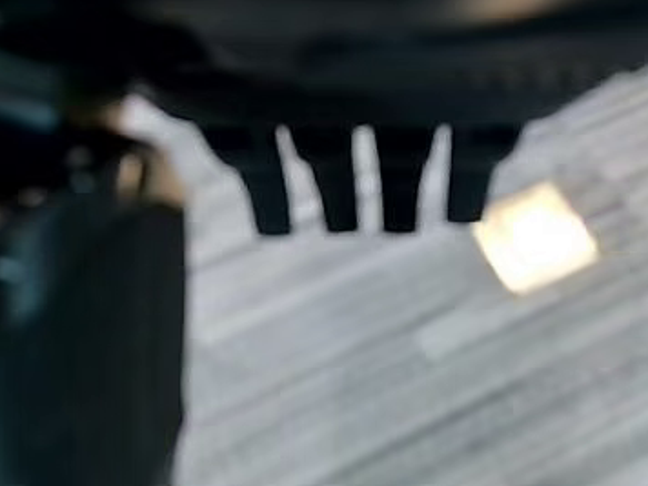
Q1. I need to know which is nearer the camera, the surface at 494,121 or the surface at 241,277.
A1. It looks like the surface at 494,121 is nearer.

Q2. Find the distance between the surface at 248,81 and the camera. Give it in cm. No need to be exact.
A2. That's 7 cm.

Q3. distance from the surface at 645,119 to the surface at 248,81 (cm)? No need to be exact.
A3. 76 cm

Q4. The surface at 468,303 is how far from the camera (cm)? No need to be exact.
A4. 63 cm.

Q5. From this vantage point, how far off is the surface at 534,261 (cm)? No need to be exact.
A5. Maybe 64 cm.

